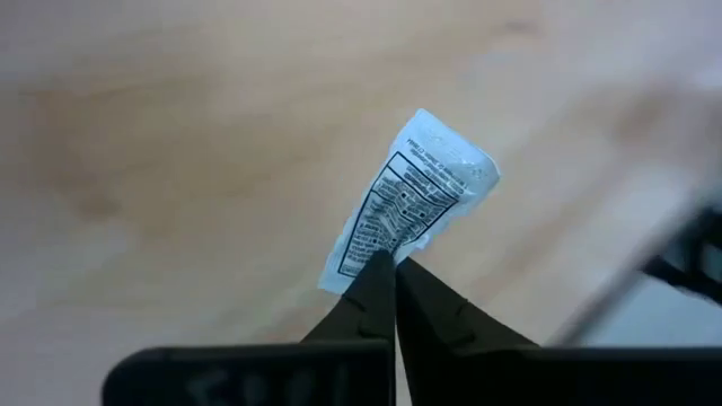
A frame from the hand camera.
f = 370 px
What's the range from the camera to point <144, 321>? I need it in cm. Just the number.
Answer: 10.1
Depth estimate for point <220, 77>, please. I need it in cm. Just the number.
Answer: 9.3
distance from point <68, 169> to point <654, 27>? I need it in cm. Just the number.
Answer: 24.4
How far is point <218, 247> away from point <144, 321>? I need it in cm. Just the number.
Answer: 2.8
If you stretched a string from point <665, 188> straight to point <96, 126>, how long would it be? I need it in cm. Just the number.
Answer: 29.5
